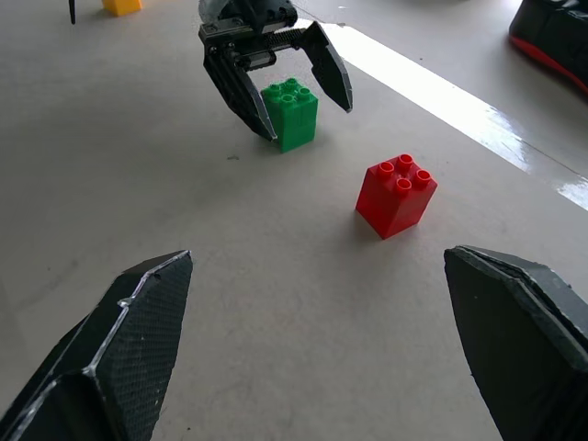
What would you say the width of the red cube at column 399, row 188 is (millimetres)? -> Somewhere near 47 mm.
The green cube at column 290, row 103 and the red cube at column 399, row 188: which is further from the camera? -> The green cube is the farther one.
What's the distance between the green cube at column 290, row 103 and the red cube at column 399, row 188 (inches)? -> Around 3.9 in, point to point.
